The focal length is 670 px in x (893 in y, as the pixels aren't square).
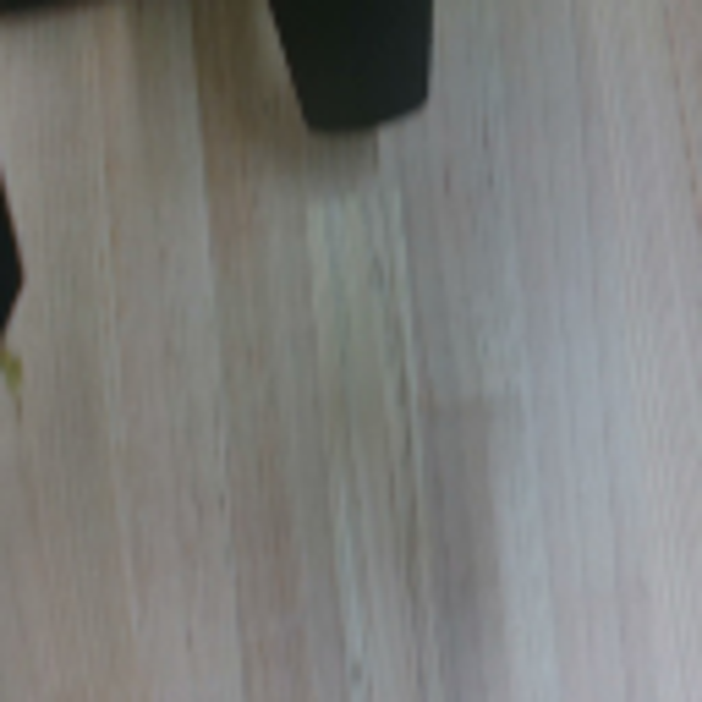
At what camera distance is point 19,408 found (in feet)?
0.717

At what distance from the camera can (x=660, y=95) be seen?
207mm

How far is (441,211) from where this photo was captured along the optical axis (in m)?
0.210

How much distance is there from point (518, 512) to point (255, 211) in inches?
4.22

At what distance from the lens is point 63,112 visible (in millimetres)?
222

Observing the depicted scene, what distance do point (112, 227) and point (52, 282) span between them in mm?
24

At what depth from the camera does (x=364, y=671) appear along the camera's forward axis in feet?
0.676

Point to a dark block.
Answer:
(364, 57)

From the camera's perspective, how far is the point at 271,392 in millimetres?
212

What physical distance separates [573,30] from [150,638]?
7.54 inches

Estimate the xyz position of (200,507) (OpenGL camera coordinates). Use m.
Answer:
(-0.047, -0.037, -0.212)

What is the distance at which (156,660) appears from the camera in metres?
0.211

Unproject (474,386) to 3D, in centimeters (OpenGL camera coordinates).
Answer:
(3.7, -0.9, -20.7)

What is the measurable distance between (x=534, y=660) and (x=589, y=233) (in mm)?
97

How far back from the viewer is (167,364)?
0.705 ft
